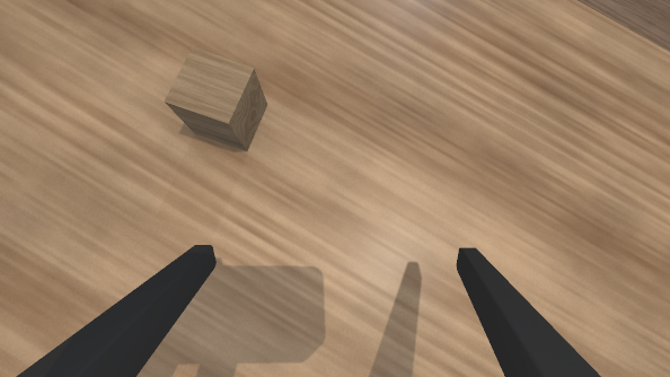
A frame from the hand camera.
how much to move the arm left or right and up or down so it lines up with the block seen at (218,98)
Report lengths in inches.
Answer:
2.1 left and 2.1 up
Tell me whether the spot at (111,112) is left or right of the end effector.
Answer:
left
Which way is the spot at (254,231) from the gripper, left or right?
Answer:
left
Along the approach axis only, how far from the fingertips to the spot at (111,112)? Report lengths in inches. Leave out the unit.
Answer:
2.6
